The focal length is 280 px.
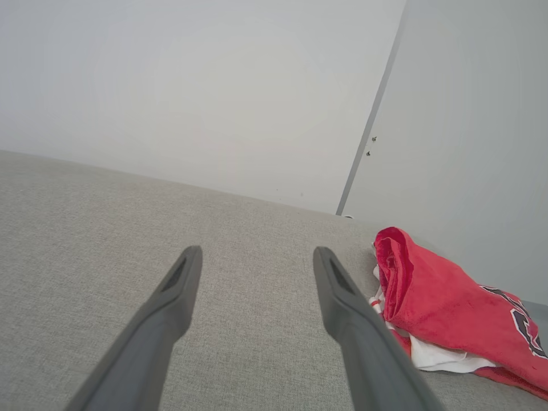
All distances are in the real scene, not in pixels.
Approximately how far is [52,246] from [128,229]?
3.08 inches

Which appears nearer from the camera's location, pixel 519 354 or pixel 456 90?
pixel 519 354

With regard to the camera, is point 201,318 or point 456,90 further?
point 456,90

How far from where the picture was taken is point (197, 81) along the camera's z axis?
0.65 meters

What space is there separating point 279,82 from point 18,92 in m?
0.65

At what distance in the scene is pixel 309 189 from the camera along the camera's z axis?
0.74 m

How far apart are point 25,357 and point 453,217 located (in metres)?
0.94

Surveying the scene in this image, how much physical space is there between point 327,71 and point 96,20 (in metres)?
0.51

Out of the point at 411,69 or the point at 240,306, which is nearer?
the point at 240,306

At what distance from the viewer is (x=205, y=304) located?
252mm

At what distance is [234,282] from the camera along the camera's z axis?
0.29 m

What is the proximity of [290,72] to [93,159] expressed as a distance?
1.796 feet

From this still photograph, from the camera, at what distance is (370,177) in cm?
78.6

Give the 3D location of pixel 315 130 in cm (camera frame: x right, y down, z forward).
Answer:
(9.5, -17.7, 68.6)

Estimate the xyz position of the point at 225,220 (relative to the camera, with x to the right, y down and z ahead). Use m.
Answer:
(-0.069, 0.020, 0.396)

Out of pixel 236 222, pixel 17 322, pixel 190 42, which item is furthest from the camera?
pixel 190 42

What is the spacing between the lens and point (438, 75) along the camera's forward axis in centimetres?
68.4

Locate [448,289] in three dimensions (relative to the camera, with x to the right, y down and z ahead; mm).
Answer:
(188, 91, 306)

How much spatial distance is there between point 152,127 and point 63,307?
0.56 metres

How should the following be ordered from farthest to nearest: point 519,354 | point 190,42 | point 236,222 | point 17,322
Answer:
point 190,42 → point 236,222 → point 519,354 → point 17,322

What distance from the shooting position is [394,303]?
10.96 inches

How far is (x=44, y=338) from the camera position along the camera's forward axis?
0.19 metres

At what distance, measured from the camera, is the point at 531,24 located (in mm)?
638
